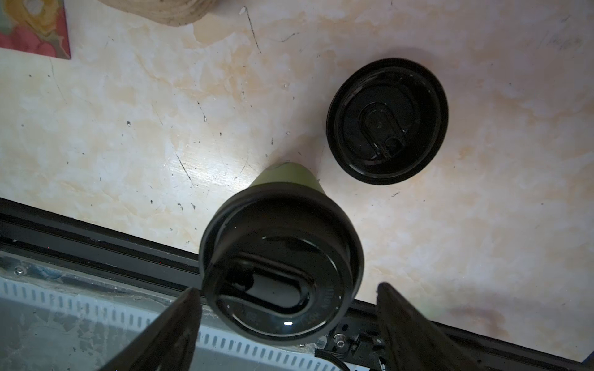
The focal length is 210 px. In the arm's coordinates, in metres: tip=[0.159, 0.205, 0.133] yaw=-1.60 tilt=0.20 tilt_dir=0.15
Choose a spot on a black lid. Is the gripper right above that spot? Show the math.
Black lid: pixel (279, 273)
Spot straight below the gripper: (291, 288)
Gap right in the picture ≈ -0.005 m
Gap up in the picture ≈ 0.008 m
Picture right, in the arm's axes = (cos(yaw), sin(yaw)) = (cos(-1.60), sin(-1.60)) = (-0.029, -1.000)
Picture up, in the arm's axes = (-sin(yaw), cos(yaw)) = (1.000, -0.029)
Move = gap right × picture right + gap up × picture up = -0.005 × (-0.029, -1.000) + 0.008 × (1.000, -0.029) = (0.008, 0.005) m
Goal = tip + move = (0.159, 0.205) + (0.008, 0.005) = (0.167, 0.210) m
Distance to move = √(0.008² + 0.005²) = 0.009 m
Lined up (within 0.02 m)? 0.009 < 0.02, so yes
